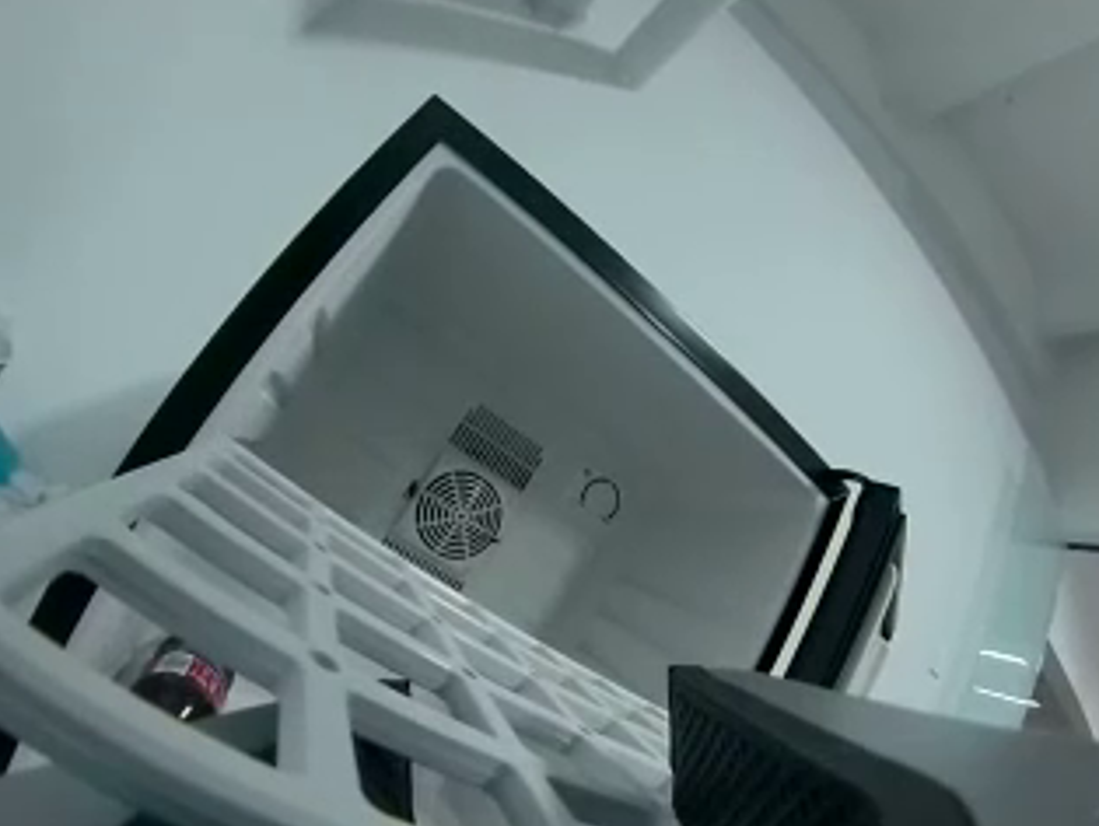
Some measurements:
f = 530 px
[request] I'd like to know the width of the round fan grille.
[reply] Probably around 8.0 centimeters.
[request] What distance separates the round fan grille from the camera?
[reply] The camera is 46.5 centimeters from the round fan grille.
